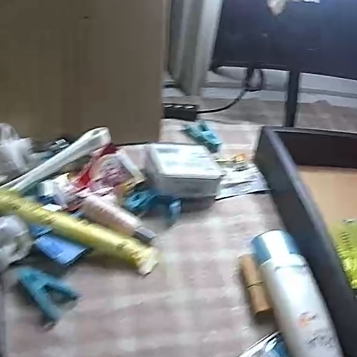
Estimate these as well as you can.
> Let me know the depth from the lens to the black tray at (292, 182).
The depth is 383 mm.
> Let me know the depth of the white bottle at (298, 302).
The depth is 299 mm.
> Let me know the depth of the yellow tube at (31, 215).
The depth is 326 mm.
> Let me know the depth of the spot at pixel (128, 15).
The depth is 393 mm.
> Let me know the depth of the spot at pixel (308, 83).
The depth is 639 mm.
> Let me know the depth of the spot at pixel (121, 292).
The depth is 317 mm.
